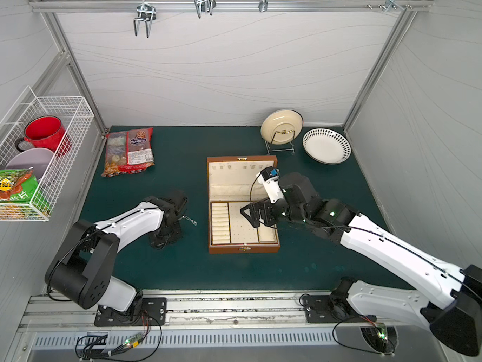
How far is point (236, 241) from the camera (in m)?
0.829
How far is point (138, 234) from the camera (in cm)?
56.7
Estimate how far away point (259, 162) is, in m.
0.873
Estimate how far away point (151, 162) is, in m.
1.069
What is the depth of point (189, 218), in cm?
94.3
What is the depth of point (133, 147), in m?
1.104
